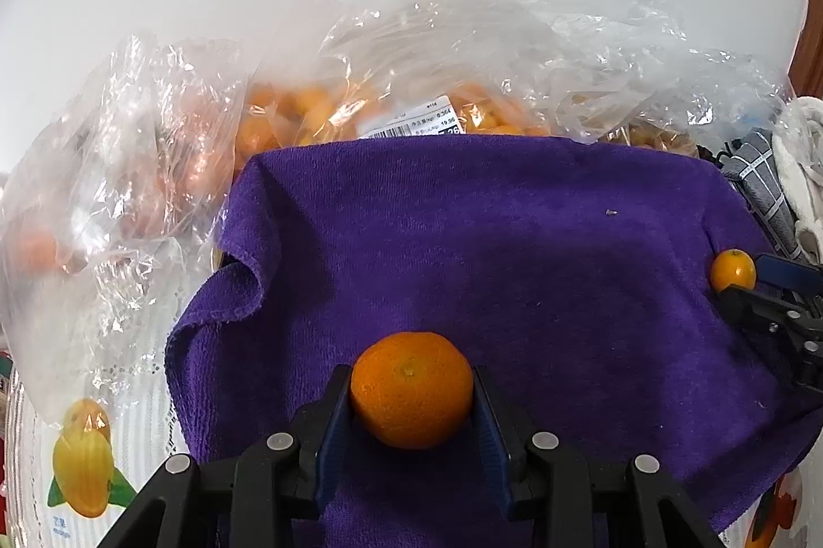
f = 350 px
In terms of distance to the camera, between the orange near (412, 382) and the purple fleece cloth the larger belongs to the purple fleece cloth.
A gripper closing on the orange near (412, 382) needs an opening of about four centimetres.
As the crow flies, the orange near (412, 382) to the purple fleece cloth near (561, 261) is eleven centimetres.
